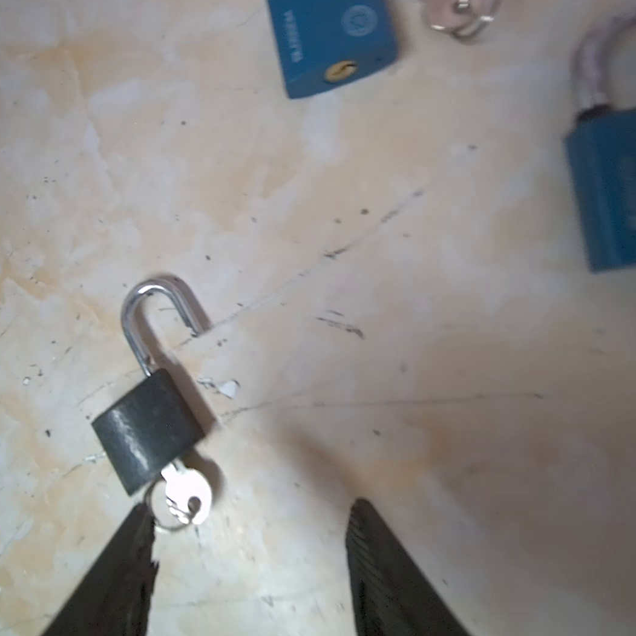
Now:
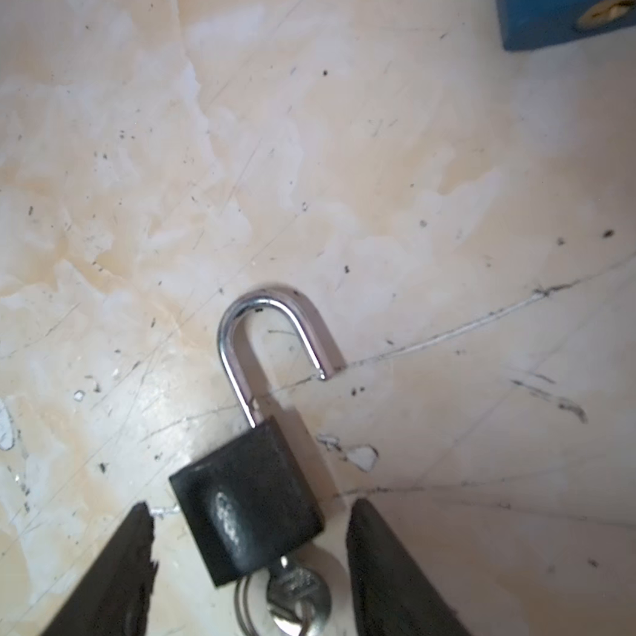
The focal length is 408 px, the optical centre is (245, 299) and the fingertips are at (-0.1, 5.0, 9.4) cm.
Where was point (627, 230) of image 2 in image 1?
[375, 208]
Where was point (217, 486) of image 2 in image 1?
[124, 420]
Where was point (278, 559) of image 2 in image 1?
[168, 465]
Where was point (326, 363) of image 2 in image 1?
[197, 324]
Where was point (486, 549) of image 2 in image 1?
[311, 437]
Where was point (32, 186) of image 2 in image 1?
out of view
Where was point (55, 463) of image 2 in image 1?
[12, 436]
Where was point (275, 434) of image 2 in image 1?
[164, 379]
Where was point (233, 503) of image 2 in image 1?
[136, 430]
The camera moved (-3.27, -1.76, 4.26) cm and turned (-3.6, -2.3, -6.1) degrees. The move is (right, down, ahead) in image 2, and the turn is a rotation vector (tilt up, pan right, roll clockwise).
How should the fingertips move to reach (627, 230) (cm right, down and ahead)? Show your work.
Match in image 1: (375, 208)
Lens distortion: small
With the camera's turn undone = (375, 208) rotated by (3.6, 2.3, 6.1) degrees = (406, 195)
Shift in x = 406 - 627 = -221 px
Pixels from centre = 406 - 245 = 161 px
Depth = (focal length * move right - pixels from centre * move ahead) / shift = (408 * (-3.27) - 161 * 4.26) / (-221) = (-1334.16 - 685.86) / (-221) = -2020.02 / (-221) = 9.1 cm
Right of the camera ≈ 8.6 cm
Down from the camera ≈ -1.4 cm
Offset = (right, down, depth) - fingertips = (8.6, -1.4, 9.1) - (-0.1, 5.0, 9.4) = (8.7, -6.4, -0.3) cm
If I closed now, would that point be between the fingertips? no
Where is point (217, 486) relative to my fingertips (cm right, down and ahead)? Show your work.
Match in image 1: (124, 420)
Lens distortion: small
With the camera's turn undone = (124, 420) rotated by (3.6, 2.3, 6.1) degrees = (133, 379)
Shift in y = 379 - 486 = -107 px
Pixels from centre = 379 - 299 = 80 px
Depth = (focal length * move down - pixels from centre * move ahead) / shift = (408 * (-1.76) - 80 * 4.26) / (-107) = (-718.08 - 340.8) / (-107) = -1058.88 / (-107) = 9.9 cm
Right of the camera ≈ -0.7 cm
Down from the camera ≈ 4.3 cm
Offset = (right, down, depth) - fingertips = (-0.7, 4.3, 9.9) - (-0.1, 5.0, 9.4) = (-0.6, -0.7, 0.5) cm
If I closed now, would that point be between the fingertips? maybe
